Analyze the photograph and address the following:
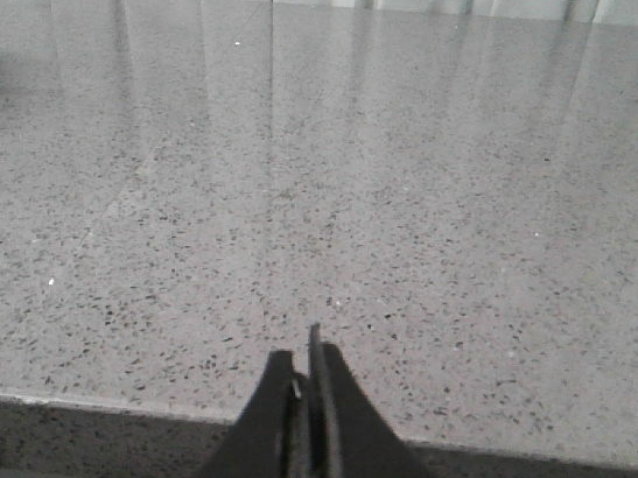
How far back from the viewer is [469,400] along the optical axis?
19.4 cm

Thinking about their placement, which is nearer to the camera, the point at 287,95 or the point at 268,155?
the point at 268,155

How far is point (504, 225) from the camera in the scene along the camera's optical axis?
0.291 m

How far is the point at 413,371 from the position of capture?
0.665 ft

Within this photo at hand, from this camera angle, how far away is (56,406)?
180 millimetres

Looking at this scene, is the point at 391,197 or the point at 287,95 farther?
the point at 287,95

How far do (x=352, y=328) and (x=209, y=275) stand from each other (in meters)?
0.065

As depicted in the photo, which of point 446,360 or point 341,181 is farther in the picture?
point 341,181

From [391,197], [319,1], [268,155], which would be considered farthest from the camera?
[319,1]

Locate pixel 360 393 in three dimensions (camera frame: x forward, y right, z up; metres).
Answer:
(0.094, 0.007, -0.025)

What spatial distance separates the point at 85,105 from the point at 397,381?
30.1cm

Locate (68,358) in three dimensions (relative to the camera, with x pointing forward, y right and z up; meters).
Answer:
(0.196, -0.086, -0.041)

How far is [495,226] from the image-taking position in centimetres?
29.0

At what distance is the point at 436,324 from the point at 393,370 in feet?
0.104

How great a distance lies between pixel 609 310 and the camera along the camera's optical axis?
0.240m

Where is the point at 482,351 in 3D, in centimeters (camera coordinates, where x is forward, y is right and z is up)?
(21.4, 5.9, -4.1)

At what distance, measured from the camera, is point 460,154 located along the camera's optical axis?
0.360 meters

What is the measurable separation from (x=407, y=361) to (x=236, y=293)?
73 mm

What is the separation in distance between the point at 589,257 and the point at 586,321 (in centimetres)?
5.0

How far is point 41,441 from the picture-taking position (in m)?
0.188

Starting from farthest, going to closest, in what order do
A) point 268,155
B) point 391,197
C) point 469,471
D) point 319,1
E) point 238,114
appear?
point 319,1 → point 238,114 → point 268,155 → point 391,197 → point 469,471

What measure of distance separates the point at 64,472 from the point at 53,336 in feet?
0.153

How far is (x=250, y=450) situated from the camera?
0.077 meters
